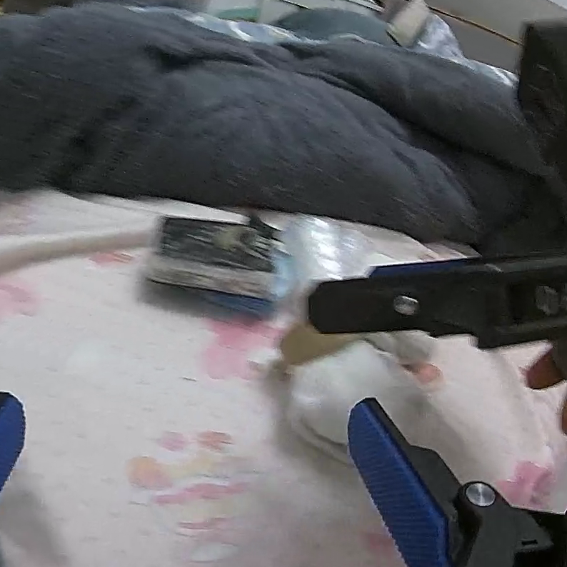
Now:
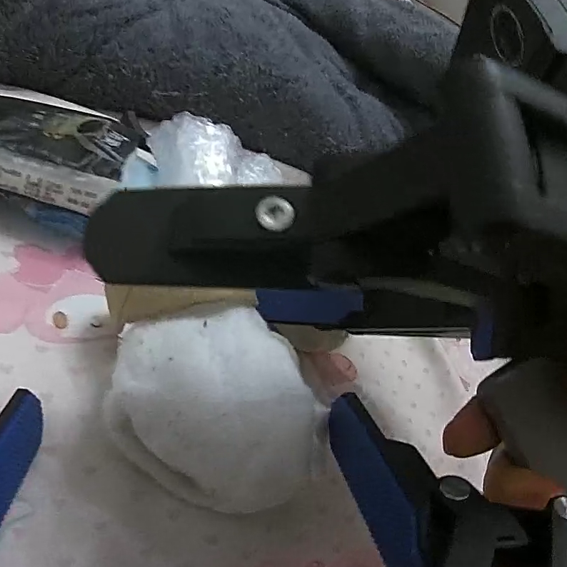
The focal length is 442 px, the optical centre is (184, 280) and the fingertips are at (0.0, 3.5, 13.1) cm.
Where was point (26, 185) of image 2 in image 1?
[214, 283]
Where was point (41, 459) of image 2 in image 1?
[262, 448]
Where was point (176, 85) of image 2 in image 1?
[279, 181]
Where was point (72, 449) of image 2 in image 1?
[278, 440]
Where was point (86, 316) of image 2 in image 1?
[268, 362]
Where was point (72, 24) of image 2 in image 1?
[195, 145]
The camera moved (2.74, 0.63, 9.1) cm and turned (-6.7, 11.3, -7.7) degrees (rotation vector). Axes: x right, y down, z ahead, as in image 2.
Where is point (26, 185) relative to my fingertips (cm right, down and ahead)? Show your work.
In image 1: (214, 283)
Lens distortion: too large to triangulate
Estimated depth ≈ 14.7 cm
Right of the camera ≈ -5.6 cm
Down from the camera ≈ -3.4 cm
From the fingertips = (right, down, depth) − fingertips = (-5.6, -3.4, 14.7) − (0.0, 3.5, 13.1) = (-5.6, -6.9, 1.6) cm
Is that point where the fingertips would close? no
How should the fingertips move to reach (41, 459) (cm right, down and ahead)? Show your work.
In image 1: (262, 448)
Lens distortion: too large to triangulate
Estimated depth ≈ 11.1 cm
Right of the camera ≈ -4.0 cm
Down from the camera ≈ 5.0 cm
From the fingertips = (right, down, depth) − fingertips = (-4.0, 5.0, 11.1) − (0.0, 3.5, 13.1) = (-4.0, 1.5, -2.0) cm
Is that point where the fingertips would close? maybe
